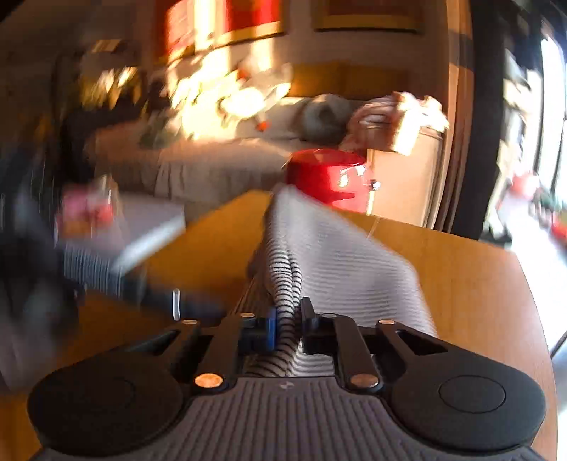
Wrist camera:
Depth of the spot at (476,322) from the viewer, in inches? around 9.0 in
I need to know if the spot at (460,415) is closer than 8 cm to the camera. yes
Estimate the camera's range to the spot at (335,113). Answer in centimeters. around 130.7 cm
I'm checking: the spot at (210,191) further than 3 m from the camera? no
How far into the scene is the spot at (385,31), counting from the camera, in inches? around 45.7 in
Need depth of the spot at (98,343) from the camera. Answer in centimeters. around 20.8 cm
